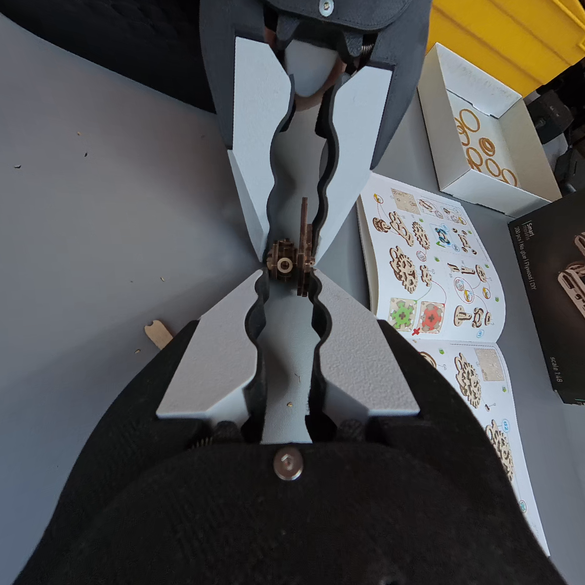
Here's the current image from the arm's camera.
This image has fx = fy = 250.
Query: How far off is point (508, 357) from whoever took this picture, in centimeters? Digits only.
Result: 22.7
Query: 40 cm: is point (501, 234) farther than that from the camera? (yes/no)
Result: no
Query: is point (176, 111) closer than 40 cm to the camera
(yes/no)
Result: yes
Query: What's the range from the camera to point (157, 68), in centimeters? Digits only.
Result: 16.0
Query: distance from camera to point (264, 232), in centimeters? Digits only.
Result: 14.0
